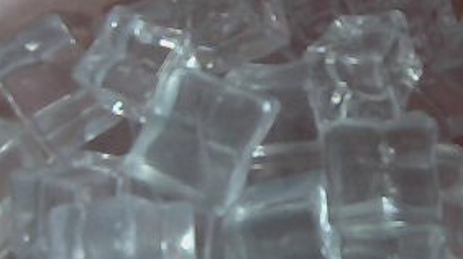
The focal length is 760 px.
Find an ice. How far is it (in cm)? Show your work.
Position in the image: (207, 123)
Opposite edges: (175, 190), (225, 85)
Span in pixels = √((225 - 175)² + (190 - 85)²) = 116 px
True span ≈ 2.4 cm
Depth = focal length × true span / span in pixels = 760 × 2.4 / 116 = 15.7 cm
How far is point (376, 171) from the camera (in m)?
0.16
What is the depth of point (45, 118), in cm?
17.4
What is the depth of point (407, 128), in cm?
16.3
